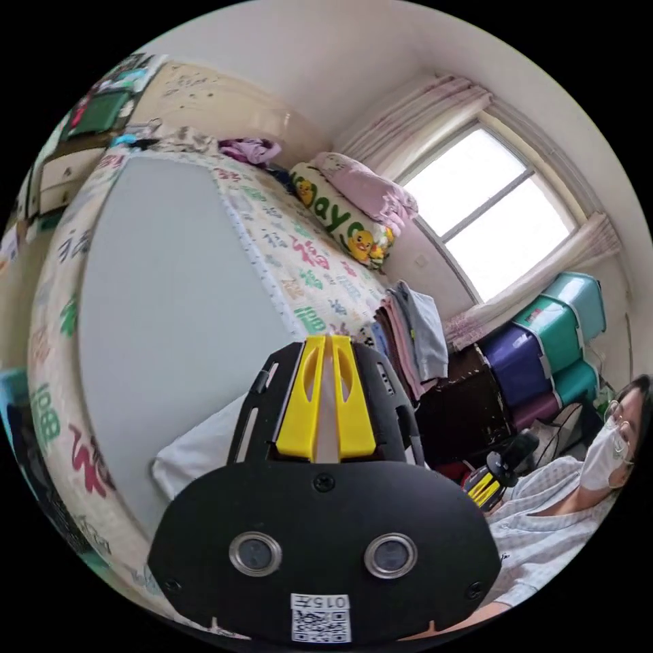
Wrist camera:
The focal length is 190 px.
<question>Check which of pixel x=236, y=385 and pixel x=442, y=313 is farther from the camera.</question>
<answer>Pixel x=442, y=313</answer>
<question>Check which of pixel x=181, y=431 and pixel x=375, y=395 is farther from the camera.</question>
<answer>Pixel x=181, y=431</answer>
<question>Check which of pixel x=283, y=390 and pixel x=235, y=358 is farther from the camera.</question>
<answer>Pixel x=235, y=358</answer>
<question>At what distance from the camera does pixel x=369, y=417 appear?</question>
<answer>Around 7.1 cm</answer>
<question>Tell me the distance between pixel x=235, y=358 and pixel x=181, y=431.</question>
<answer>Around 16.6 cm</answer>
